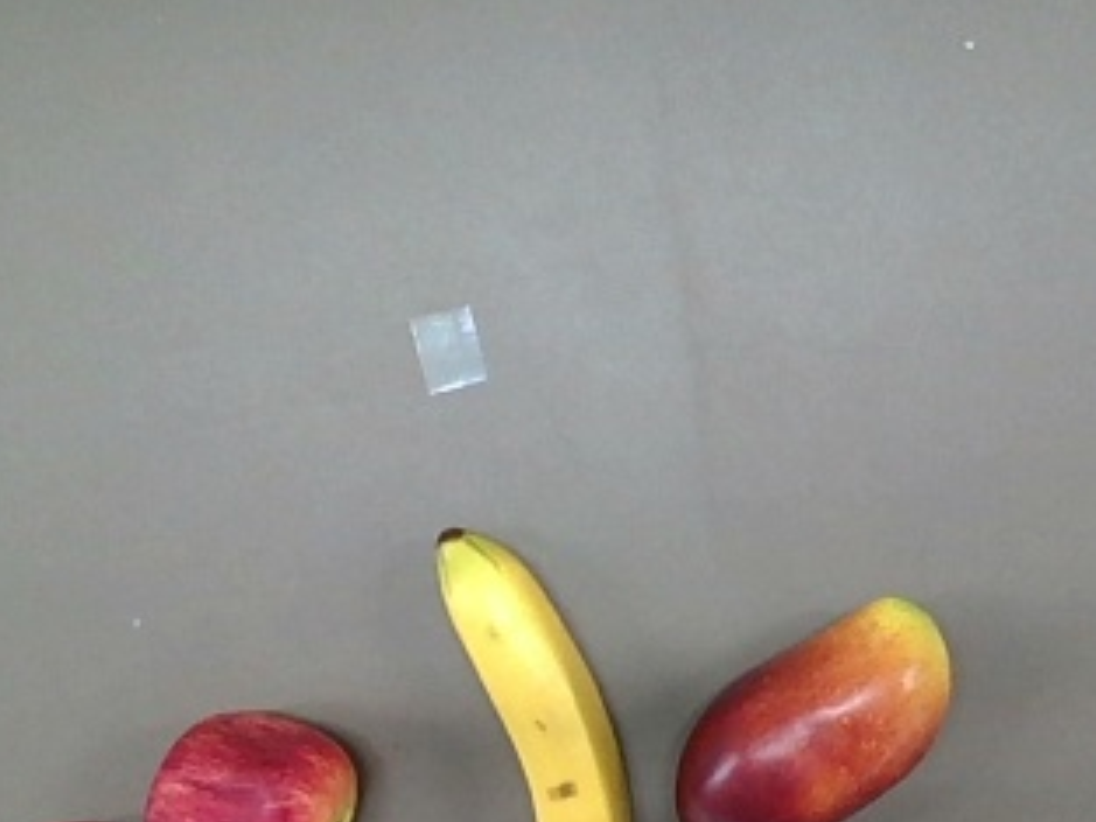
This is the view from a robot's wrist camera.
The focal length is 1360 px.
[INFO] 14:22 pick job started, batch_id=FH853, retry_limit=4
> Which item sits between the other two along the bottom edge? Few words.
the banana
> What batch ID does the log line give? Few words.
FH853
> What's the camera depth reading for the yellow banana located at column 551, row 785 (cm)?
51.2 cm
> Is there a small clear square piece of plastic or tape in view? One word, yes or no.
Yes
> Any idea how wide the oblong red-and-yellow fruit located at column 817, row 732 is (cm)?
6.3 cm
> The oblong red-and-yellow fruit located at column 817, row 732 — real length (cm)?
11.7 cm
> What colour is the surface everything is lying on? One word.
Grey
